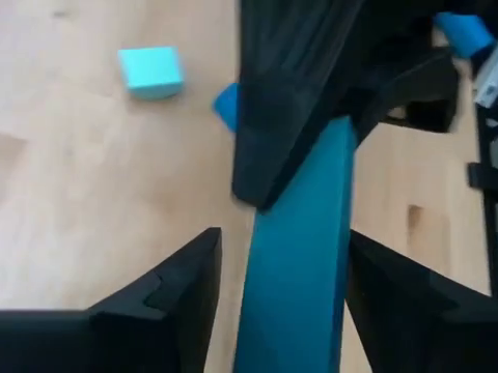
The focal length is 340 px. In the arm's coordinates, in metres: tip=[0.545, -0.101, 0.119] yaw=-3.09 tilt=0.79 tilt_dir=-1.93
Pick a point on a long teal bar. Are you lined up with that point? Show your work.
Long teal bar: pixel (296, 258)
Spot straight below the gripper: (278, 248)
Offset right in the image ~ -0.008 m (as if seen from straight overhead; perspective puts the point's pixel right of the landing spot)
Offset up in the image ~ -0.007 m
Image right, in the arm's axes = (cos(yaw), sin(yaw)) = (cos(-3.09), sin(-3.09)) = (-0.999, -0.052)
Image up, in the arm's axes = (-sin(yaw), cos(yaw)) = (0.052, -0.999)
Move = offset right * image right + offset up * image up = -0.008 * (-0.999, -0.052) + (-0.007) * (0.052, -0.999) = (0.008, 0.007) m
Target = tip + move = (0.545, -0.101) + (0.008, 0.007) = (0.553, -0.094) m
Distance to move = sqrt(0.008**2 + 0.007**2) = 0.011 m
Lined up (within 0.02 m)? 0.011 < 0.02, so yes
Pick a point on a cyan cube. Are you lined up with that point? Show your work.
Cyan cube: pixel (150, 72)
Spot straight below the gripper: (278, 248)
Offset right in the image ~ -0.043 m
Offset up in the image ~ 0.128 m
Image right, in the arm's axes = (cos(yaw), sin(yaw)) = (cos(-3.09), sin(-3.09)) = (-0.999, -0.052)
Image up, in the arm's axes = (-sin(yaw), cos(yaw)) = (0.052, -0.999)
Move = offset right * image right + offset up * image up = -0.043 * (-0.999, -0.052) + 0.128 * (0.052, -0.999) = (0.050, -0.126) m
Target = tip + move = (0.545, -0.101) + (0.050, -0.126) = (0.595, -0.227) m
Distance to move = sqrt(0.050**2 + (-0.126)**2) = 0.136 m
Lined up (within 0.02 m)? 0.136 >= 0.02, so no
